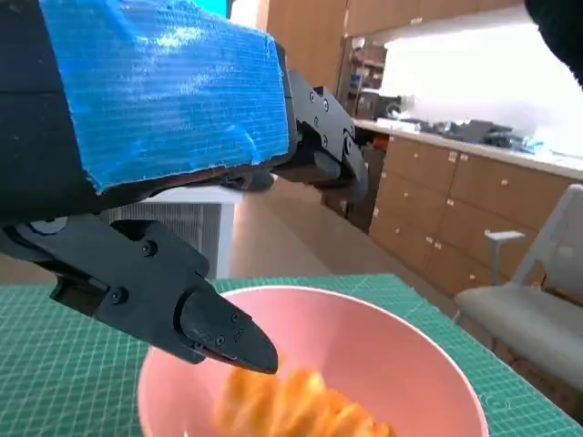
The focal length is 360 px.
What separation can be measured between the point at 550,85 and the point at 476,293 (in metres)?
1.331

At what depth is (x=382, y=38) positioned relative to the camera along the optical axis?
278.9 centimetres

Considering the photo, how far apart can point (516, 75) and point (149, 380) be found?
2.348 metres

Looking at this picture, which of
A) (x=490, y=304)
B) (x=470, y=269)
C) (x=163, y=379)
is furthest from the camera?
(x=470, y=269)

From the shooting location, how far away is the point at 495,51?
6.675ft

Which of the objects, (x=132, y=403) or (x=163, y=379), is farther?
(x=132, y=403)

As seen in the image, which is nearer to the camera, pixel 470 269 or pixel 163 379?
pixel 163 379

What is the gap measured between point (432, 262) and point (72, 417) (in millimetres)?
1964

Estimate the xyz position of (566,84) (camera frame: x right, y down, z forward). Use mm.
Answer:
(1335, -662, 1713)

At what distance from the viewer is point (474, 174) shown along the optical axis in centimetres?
174.7

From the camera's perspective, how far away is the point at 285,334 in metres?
0.288

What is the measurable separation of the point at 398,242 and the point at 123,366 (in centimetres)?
208.9

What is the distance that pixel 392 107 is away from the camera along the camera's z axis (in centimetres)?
272.8

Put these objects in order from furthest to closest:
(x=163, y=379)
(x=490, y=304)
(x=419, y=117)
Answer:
(x=419, y=117) → (x=490, y=304) → (x=163, y=379)

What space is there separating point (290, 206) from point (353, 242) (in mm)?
763

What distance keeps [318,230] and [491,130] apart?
1225 millimetres

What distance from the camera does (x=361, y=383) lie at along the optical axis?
0.881 ft

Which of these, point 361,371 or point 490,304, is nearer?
point 361,371

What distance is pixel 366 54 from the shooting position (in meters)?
2.882

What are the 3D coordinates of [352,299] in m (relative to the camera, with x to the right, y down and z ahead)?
(0.050, 0.062, 0.283)

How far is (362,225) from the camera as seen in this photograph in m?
2.658

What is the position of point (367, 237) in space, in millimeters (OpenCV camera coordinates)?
(551, 117, 2555)

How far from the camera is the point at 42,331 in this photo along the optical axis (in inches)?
13.36
